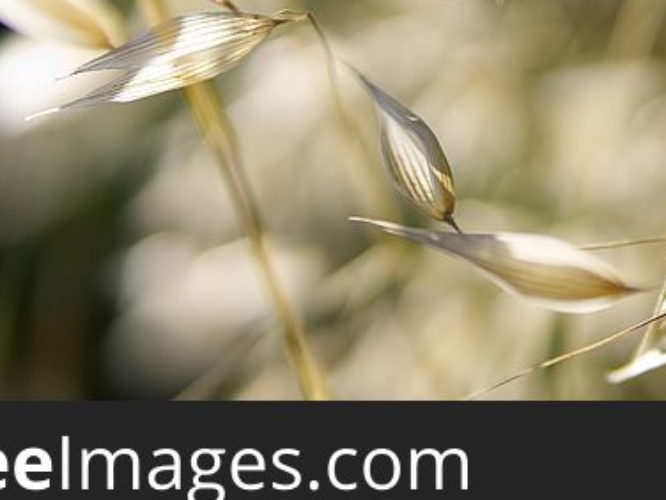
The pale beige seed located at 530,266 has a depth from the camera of 13.4 cm.
